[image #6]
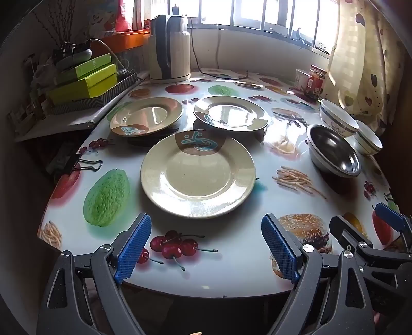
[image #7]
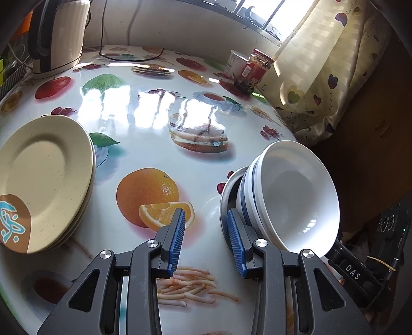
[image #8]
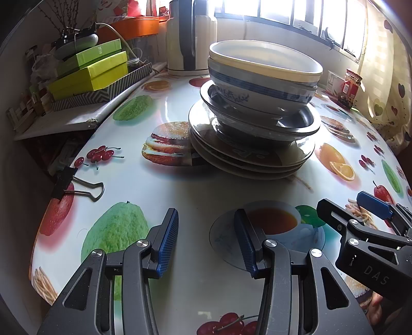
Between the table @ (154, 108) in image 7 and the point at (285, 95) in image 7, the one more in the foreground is the table @ (154, 108) in image 7.
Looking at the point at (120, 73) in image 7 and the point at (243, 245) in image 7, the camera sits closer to the point at (243, 245) in image 7.
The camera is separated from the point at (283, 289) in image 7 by 4 cm.
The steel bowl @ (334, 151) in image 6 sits 24 cm from the camera.
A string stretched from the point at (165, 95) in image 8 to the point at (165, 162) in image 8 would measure 18 cm.
